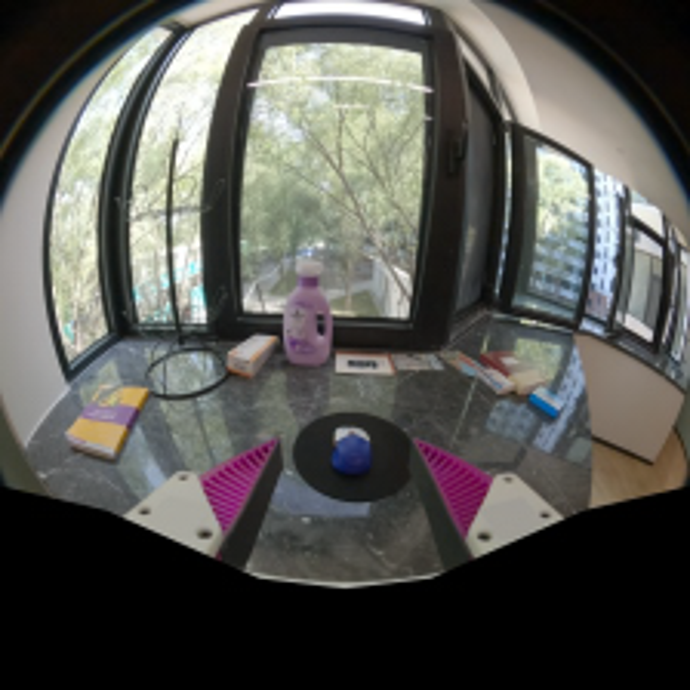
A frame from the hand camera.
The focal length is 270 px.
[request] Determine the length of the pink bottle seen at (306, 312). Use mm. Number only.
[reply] 269
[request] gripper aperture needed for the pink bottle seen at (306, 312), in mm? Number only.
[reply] 109
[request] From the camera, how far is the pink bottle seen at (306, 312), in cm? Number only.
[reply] 65.7
